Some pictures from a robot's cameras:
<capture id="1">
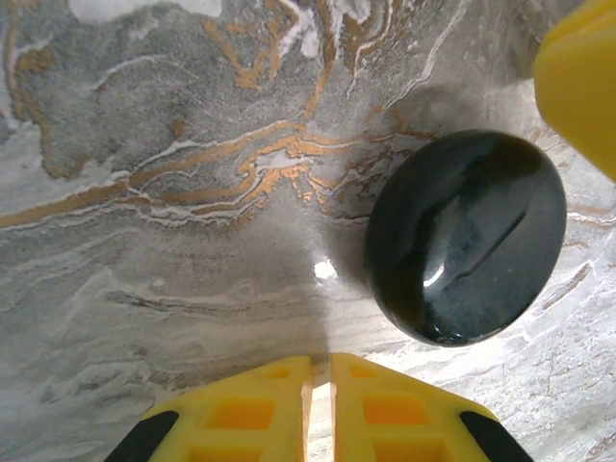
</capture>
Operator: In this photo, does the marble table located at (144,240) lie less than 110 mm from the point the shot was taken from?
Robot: Yes
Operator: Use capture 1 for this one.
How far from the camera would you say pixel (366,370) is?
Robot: 78 mm
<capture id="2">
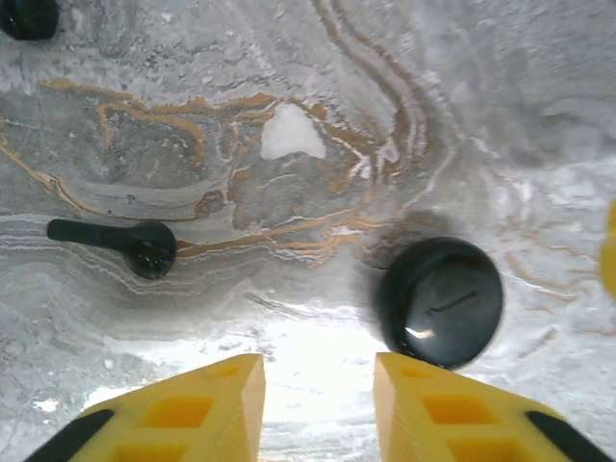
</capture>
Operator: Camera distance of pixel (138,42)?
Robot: 105 mm
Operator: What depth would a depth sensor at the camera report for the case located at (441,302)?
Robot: 127 mm
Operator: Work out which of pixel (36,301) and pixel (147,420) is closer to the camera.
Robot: Pixel (147,420)
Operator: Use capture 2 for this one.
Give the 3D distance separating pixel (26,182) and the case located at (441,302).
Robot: 129 mm
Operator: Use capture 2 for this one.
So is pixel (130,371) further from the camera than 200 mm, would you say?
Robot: No
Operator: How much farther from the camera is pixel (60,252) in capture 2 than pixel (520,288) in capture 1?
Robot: 23 mm
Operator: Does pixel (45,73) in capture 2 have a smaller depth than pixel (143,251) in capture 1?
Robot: No
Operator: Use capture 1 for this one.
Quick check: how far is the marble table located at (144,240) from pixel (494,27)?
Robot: 88 mm
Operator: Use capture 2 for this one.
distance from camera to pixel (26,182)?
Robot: 101 mm
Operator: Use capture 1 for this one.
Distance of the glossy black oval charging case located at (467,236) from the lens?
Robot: 71 mm
